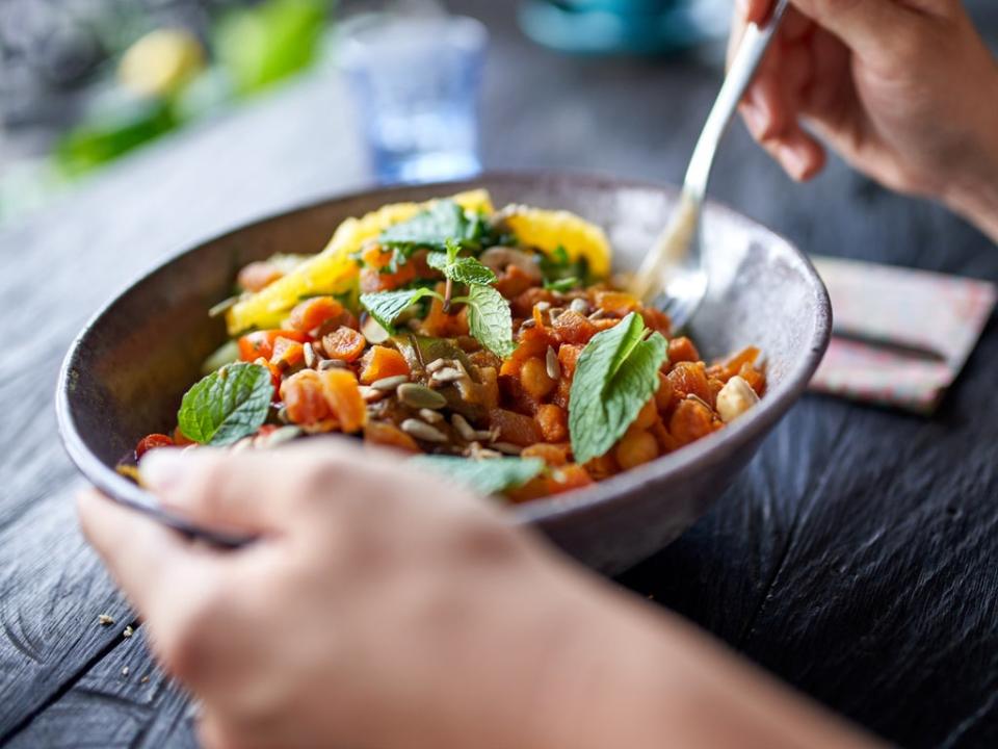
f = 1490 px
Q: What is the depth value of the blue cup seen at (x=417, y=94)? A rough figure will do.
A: 74 cm
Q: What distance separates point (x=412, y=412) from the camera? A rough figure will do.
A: 42 cm
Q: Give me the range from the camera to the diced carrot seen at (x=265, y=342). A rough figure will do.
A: 46 cm
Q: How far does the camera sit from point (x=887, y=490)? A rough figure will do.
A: 47 cm
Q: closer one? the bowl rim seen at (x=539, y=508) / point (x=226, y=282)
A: the bowl rim seen at (x=539, y=508)
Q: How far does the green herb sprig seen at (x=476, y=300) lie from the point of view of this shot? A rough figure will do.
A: 44 cm
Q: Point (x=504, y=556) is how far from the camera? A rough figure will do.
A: 33 cm
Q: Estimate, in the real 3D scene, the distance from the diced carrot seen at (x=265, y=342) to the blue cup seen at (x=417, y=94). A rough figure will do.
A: 31 cm
